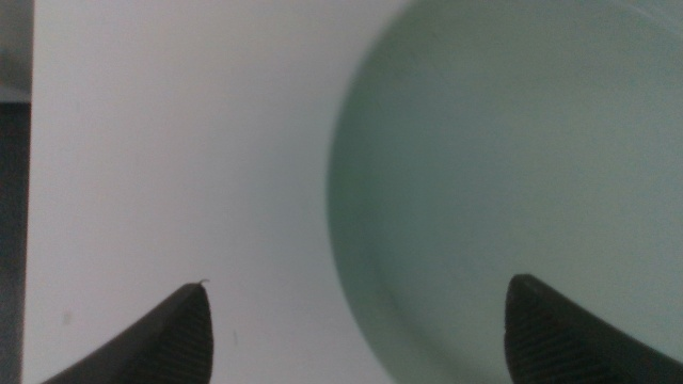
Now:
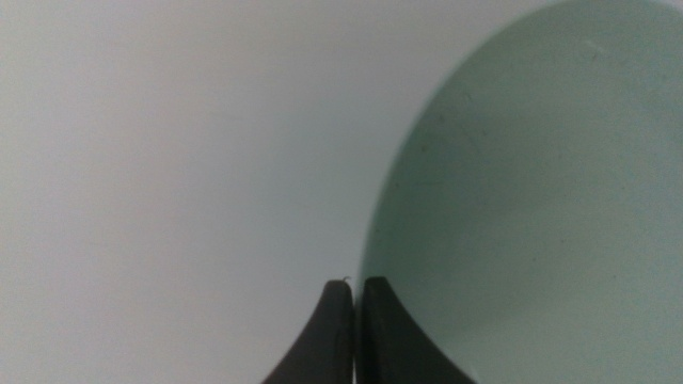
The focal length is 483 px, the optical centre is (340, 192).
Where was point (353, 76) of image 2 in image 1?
out of view
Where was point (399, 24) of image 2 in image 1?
out of view
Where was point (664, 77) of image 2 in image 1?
out of view
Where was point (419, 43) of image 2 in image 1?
out of view
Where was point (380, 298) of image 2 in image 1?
on the gripper
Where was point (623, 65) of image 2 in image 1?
out of view
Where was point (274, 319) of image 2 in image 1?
out of view
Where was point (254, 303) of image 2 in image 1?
out of view
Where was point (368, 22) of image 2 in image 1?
out of view
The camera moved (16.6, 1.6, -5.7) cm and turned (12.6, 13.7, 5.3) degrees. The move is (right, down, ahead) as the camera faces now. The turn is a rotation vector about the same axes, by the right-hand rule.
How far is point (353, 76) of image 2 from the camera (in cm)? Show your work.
Match in image 1: out of view, so can't triangulate
Depth ≈ 33.0 cm
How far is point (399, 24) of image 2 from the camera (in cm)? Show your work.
Match in image 1: out of view, so can't triangulate
Depth ≈ 35.2 cm
